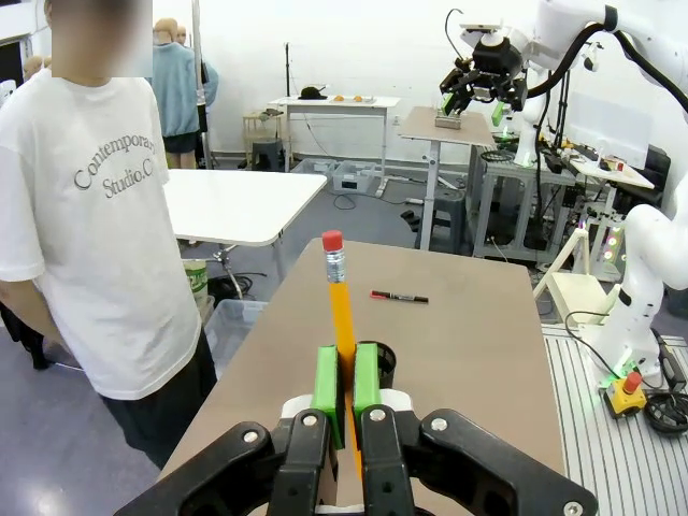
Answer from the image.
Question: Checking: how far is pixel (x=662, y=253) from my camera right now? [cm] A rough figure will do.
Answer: Approximately 62 centimetres.

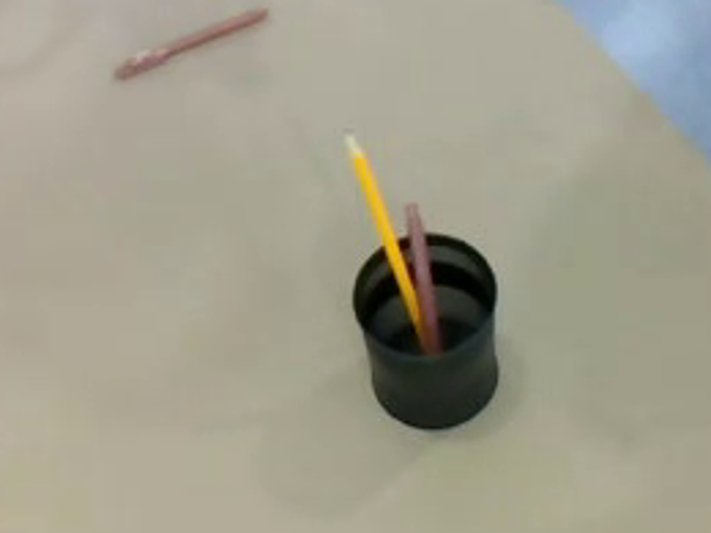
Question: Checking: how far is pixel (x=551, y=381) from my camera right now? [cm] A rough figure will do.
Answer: Approximately 62 centimetres.

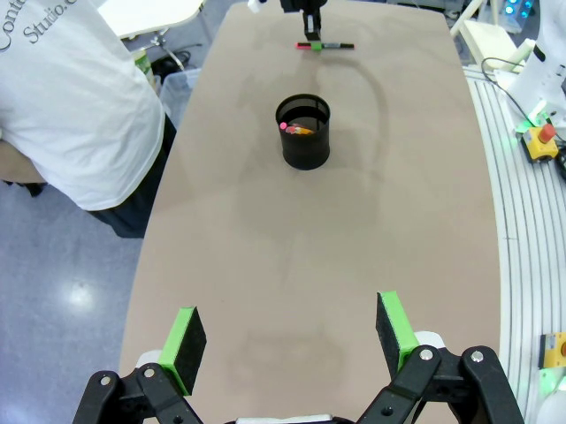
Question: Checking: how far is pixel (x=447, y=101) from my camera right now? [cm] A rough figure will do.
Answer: Approximately 57 centimetres.

